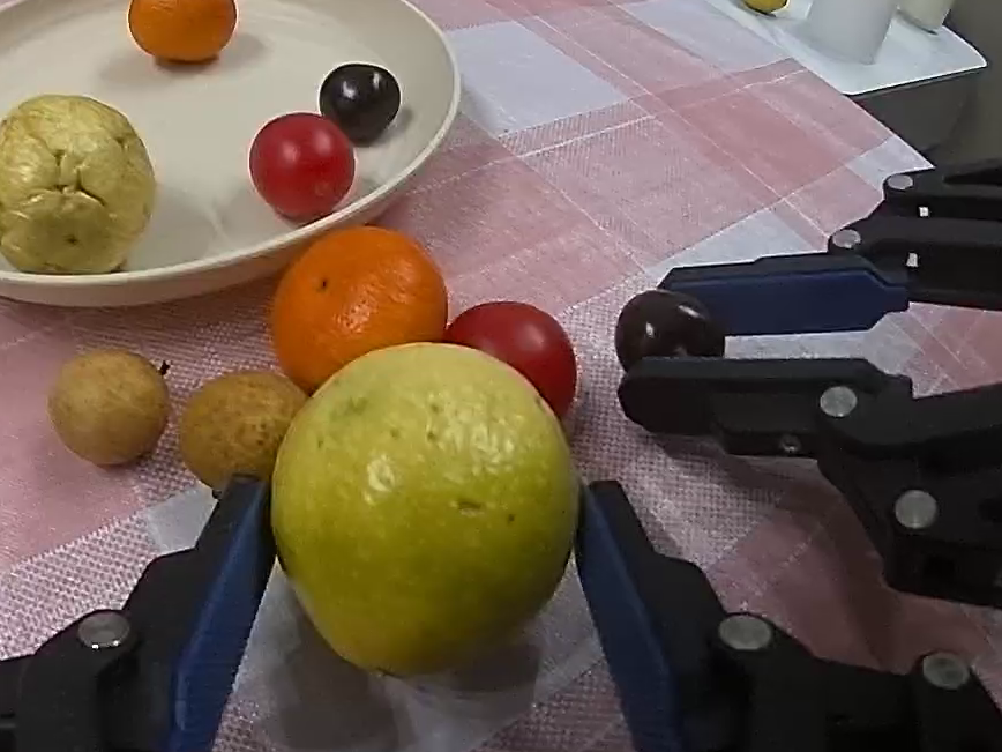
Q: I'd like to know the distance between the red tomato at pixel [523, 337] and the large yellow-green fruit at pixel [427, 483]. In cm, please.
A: 5.7
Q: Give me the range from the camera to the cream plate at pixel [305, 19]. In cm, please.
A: 27.0
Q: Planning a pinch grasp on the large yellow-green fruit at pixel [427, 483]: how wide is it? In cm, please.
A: 4.7
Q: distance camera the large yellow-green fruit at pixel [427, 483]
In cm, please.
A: 9.5
